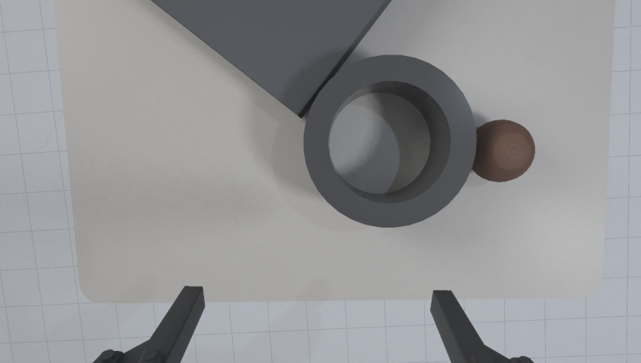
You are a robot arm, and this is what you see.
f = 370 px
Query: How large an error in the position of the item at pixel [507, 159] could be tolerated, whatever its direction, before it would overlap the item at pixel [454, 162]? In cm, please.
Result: 0.5
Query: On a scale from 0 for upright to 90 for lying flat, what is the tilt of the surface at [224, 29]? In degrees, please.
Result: 90
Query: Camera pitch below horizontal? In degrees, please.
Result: 84
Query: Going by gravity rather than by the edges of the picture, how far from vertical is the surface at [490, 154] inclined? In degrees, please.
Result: 53
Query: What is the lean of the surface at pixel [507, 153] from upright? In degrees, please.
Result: 79
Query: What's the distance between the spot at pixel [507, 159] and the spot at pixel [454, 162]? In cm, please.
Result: 3.6
